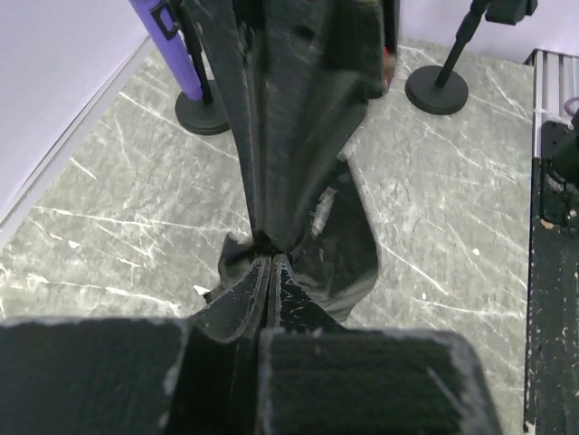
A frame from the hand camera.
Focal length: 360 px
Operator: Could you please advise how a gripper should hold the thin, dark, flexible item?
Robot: Pinch it gently but firmly.
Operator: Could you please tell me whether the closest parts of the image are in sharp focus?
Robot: No, the closest dark parts look rather blurred.
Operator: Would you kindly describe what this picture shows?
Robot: A close-up view past dark gripper parts shows a black, flexible-looking item above a grey marble-patterned surface, with round black bases and other equipment nearby.
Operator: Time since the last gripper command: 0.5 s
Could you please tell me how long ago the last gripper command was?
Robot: The last gripper command was 0.5 s ago.
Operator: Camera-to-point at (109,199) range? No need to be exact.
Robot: Roughly 53 cm from the viewpoint.
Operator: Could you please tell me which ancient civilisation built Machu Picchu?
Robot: The Inca civilisation.
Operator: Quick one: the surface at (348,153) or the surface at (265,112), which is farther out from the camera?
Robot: The surface at (348,153).
